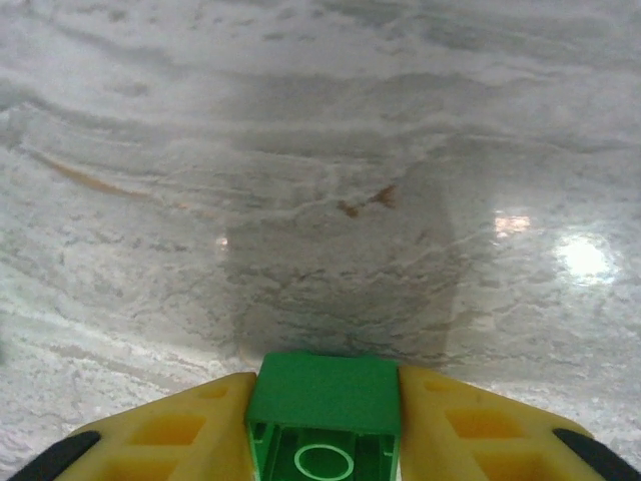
(1) What depth would a depth sensor at the camera report for the green lego seen at x=322, y=416, in inches? Roughly is fine.
Solution: Around 3 in
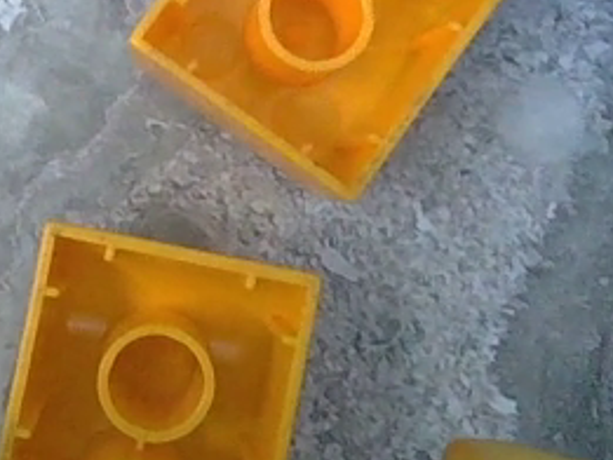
(2) What depth would a depth sensor at the camera report for the spot at x=520, y=301, in inches? Roughly is fine.
Solution: Around 5 in
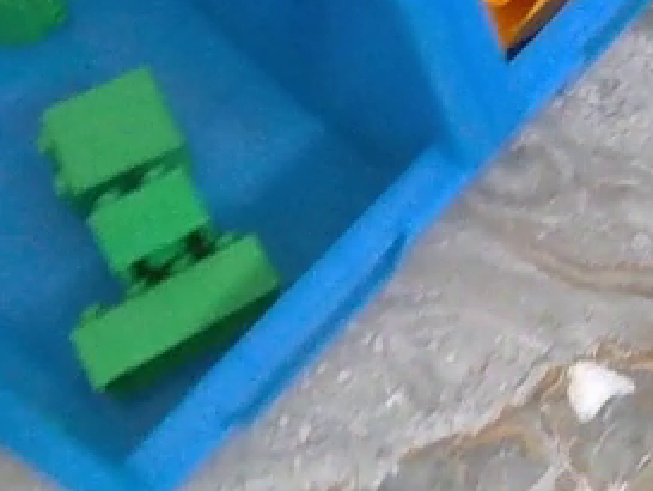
(3) What depth would a depth sensor at the camera report for the spot at x=345, y=173, in inches? Roughly is fine.
Solution: Around 13 in
